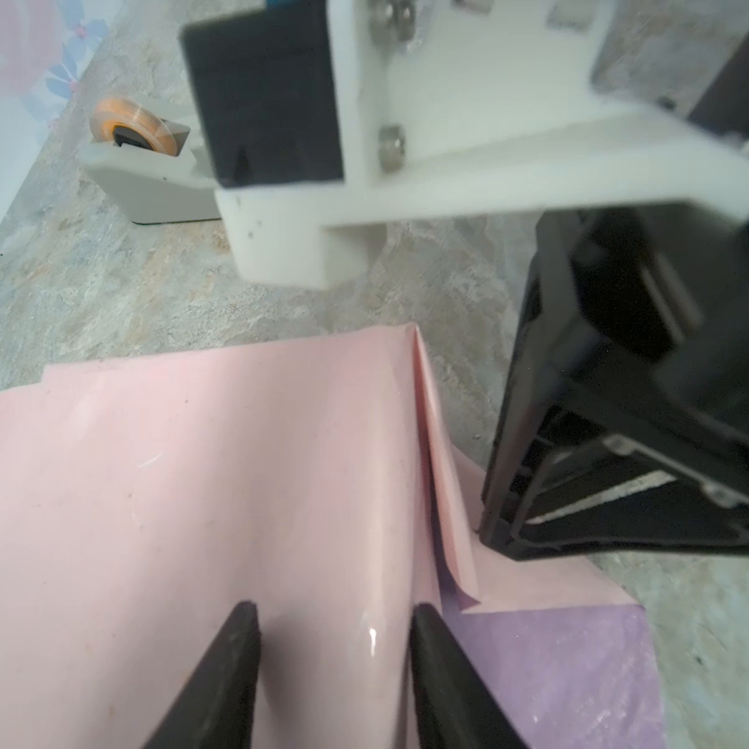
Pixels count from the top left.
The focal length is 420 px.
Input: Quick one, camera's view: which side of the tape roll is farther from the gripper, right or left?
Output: Left
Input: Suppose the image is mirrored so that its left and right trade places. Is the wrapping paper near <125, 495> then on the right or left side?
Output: Right
